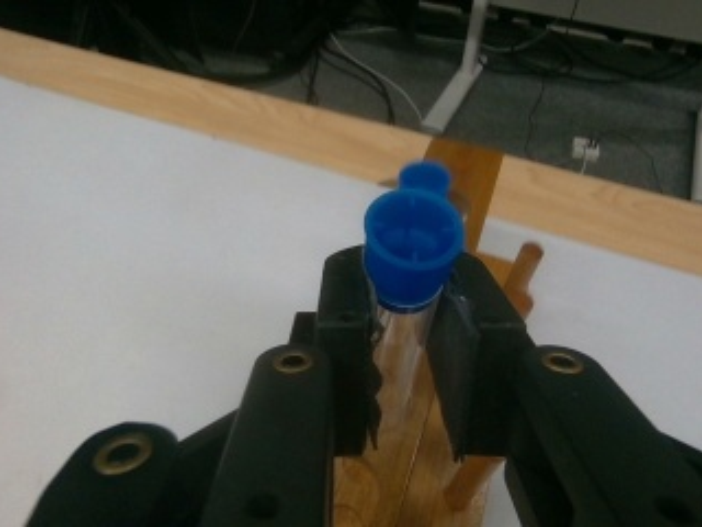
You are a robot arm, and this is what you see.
Compared with the spot at (360, 143), is the blue cap at (411, 249) farther from the camera?

No

What's the as-the-crow-flies distance from the blue cap at (411, 249) to the spot at (360, 143) (metres)?

0.334 metres

Less than 0.1 metres from the camera: is that where the spot at (95, 264) is?

No

How far from the camera would you say the spot at (231, 192) is (metres)?

0.333 metres

is the spot at (141, 25) nearer to camera compared to the spot at (516, 398)

No

How far are the spot at (516, 398) and the spot at (95, 264) from each other (metres)?

0.284 metres

What distance is the spot at (433, 352) from the camera at (metres)?

0.094 metres

i need the depth for the spot at (437, 49)
Measure in metres.

1.776 metres

